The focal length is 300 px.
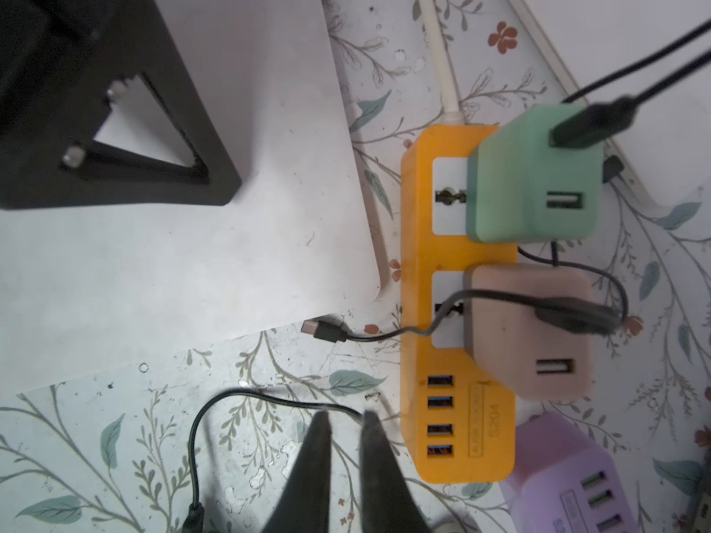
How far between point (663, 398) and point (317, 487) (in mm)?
230

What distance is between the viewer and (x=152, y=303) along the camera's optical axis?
149 mm

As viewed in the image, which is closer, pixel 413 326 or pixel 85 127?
pixel 85 127

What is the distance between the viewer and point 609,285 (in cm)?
18.2

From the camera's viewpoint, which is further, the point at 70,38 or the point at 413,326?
the point at 413,326

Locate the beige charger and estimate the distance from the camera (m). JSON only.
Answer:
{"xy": [513, 350], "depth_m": 0.102}

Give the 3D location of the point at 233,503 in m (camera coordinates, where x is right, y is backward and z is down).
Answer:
(-0.070, -0.170, 0.126)

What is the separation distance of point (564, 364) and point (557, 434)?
3.64 inches

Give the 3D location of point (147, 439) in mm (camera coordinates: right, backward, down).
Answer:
(-117, -164, 90)

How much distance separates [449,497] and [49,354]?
0.750 ft

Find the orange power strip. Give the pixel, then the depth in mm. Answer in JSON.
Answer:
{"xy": [416, 259], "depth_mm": 142}

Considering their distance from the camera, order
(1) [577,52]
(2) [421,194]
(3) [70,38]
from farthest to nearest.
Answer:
(1) [577,52]
(2) [421,194]
(3) [70,38]

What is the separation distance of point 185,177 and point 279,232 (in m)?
0.050

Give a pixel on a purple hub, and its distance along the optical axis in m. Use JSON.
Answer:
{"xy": [560, 462], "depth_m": 0.150}

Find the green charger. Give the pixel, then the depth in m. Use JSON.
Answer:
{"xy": [531, 184], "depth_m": 0.096}

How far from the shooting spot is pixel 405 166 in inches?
6.19

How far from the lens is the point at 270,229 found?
15.1 centimetres

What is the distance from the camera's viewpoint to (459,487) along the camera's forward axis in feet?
0.588

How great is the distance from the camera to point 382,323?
0.172m

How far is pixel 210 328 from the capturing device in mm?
152

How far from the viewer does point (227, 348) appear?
0.544 ft
